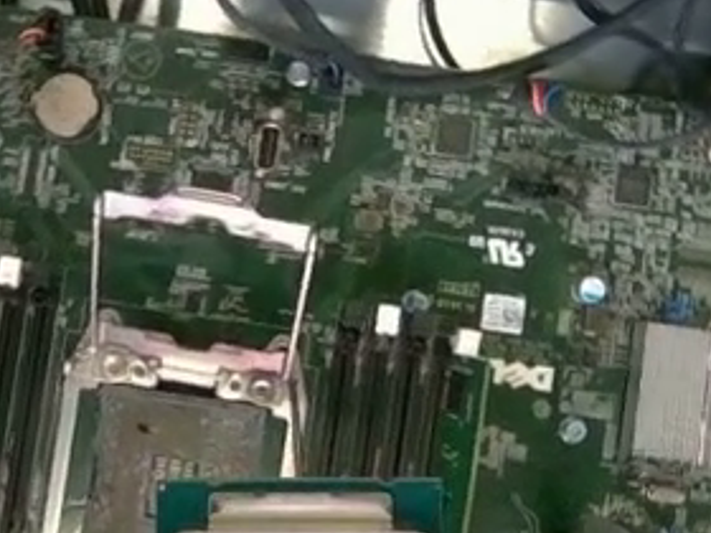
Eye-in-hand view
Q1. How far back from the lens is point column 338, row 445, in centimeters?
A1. Point column 338, row 445 sits about 31.2 cm away.

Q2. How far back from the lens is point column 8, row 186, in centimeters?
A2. Point column 8, row 186 sits about 30.9 cm away.

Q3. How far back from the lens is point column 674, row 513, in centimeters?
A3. Point column 674, row 513 sits about 32.5 cm away.

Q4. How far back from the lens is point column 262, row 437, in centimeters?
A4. Point column 262, row 437 sits about 31.2 cm away.

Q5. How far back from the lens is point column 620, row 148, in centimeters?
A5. Point column 620, row 148 sits about 32.4 cm away.

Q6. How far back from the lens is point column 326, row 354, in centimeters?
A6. Point column 326, row 354 sits about 31.6 cm away.

